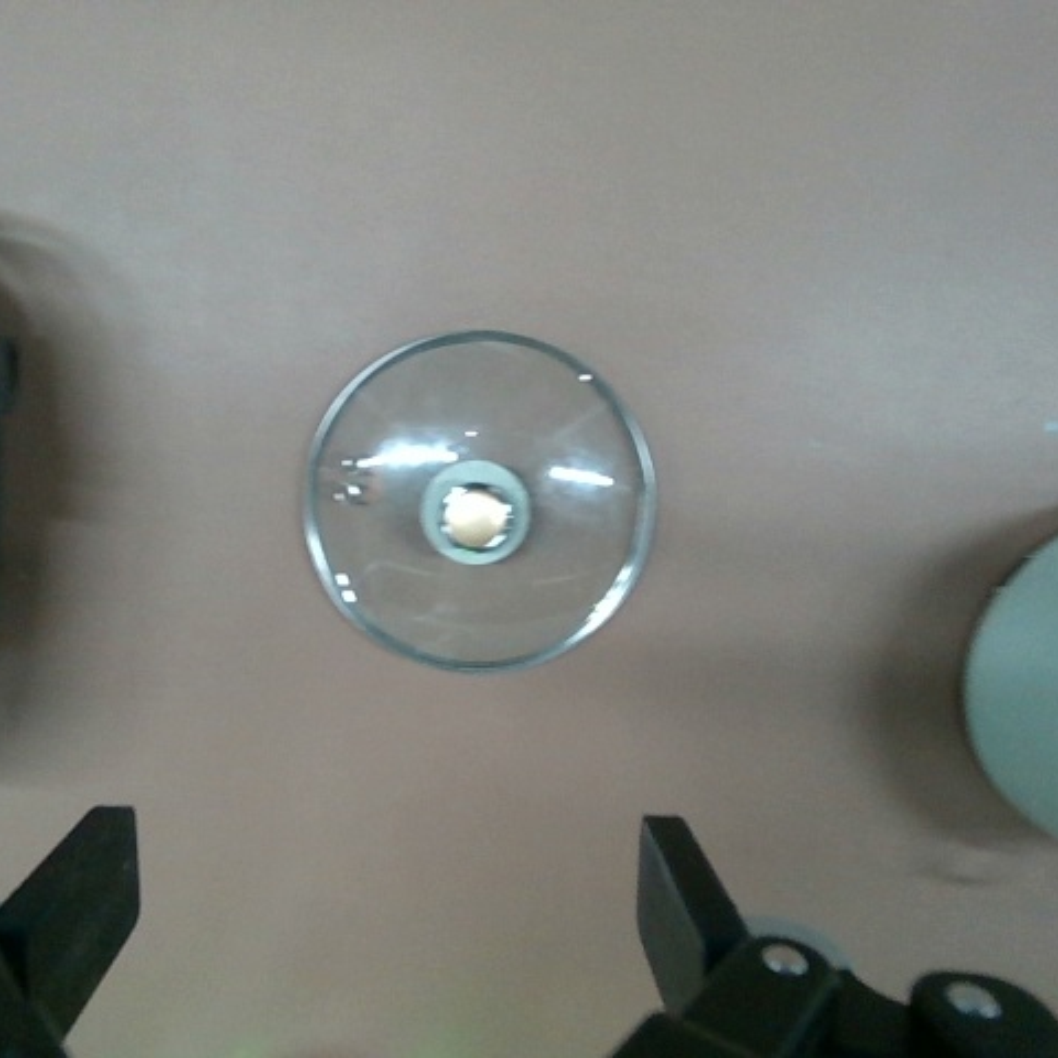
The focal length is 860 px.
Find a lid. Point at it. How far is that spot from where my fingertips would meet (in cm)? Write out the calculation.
Where the fingertips would meet: pixel (389, 861), depth ≈ 16.4 cm
Lid: pixel (391, 552), depth ≈ 60.3 cm
Forward = object depth − fingertip depth = 60.3 − 16.4 = 43.9 cm
Right of the fingertips ≈ -2.6 cm
Down from the fingertips ≈ -5.3 cm
Total distance = √(forward² + right² + down²) = √(43.9² + (-2.6)² + (-5.3)²) = 44.3 cm
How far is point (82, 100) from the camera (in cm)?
56.2
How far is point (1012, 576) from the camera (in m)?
0.59
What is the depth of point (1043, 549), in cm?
56.4
